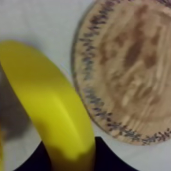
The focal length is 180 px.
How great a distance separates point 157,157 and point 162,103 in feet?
0.441

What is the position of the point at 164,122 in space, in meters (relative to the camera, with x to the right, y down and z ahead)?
(0.171, 0.078, 0.352)

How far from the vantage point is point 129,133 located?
341mm

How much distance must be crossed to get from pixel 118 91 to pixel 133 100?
38 millimetres

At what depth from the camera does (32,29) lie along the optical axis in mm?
295

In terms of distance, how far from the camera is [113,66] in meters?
0.322

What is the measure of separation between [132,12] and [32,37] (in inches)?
7.61

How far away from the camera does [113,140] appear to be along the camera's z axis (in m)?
0.344

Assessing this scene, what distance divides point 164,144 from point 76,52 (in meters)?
0.283

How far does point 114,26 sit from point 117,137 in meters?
0.212

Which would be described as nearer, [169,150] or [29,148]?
[29,148]

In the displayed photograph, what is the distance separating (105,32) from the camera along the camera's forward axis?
0.311 meters

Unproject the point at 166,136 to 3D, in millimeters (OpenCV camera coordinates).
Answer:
(182, 111, 356)

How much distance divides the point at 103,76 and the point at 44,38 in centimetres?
12.5

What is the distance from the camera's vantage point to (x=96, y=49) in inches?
12.24

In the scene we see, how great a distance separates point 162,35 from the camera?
1.081 ft

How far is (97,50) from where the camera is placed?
311 millimetres

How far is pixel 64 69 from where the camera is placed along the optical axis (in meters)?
0.313

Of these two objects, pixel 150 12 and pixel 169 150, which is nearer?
pixel 150 12

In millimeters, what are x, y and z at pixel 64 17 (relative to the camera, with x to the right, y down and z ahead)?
(-35, -121, 300)
